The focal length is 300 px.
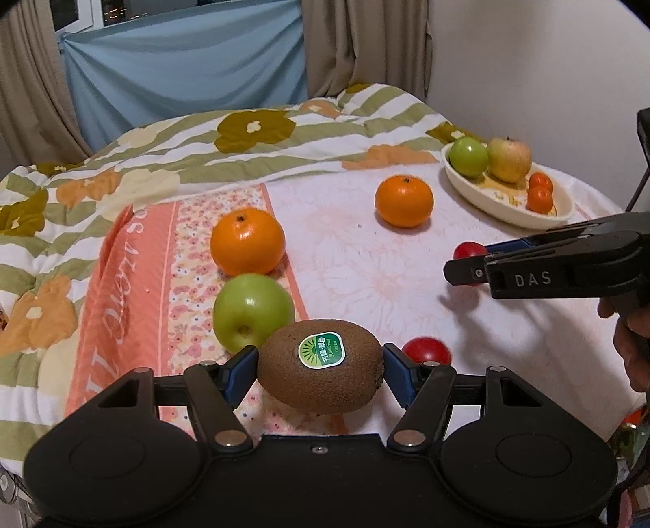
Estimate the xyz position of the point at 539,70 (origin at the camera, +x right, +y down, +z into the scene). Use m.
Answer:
(0.791, -0.770, 0.667)

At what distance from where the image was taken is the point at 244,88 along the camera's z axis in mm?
1219

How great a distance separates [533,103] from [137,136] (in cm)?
152.8

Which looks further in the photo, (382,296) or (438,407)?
(382,296)

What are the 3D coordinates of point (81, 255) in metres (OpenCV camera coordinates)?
(-0.584, -0.067, 0.571)

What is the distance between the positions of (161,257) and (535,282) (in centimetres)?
30.2

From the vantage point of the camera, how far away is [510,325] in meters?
0.21

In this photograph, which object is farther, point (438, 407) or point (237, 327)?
point (237, 327)

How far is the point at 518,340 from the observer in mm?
201

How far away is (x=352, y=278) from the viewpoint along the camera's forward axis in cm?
24.9

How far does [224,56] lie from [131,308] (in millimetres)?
1402

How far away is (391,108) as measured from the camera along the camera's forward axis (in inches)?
40.24

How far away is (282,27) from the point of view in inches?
41.24

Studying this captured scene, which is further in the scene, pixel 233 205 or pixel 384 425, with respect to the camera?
pixel 233 205

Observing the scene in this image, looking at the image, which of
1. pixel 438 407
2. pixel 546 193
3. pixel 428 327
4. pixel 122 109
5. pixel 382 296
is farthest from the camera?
pixel 122 109

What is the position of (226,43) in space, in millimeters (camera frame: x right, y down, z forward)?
(-436, -1107, 1029)

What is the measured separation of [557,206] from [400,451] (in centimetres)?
42.9

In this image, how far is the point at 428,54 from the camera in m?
1.12

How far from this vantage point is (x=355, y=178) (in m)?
0.36

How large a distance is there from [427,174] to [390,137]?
21.93 inches

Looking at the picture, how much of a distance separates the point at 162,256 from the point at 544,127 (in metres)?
1.23

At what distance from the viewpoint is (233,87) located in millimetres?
1199

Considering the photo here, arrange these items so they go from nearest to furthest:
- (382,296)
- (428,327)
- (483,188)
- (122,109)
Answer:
(428,327)
(382,296)
(483,188)
(122,109)
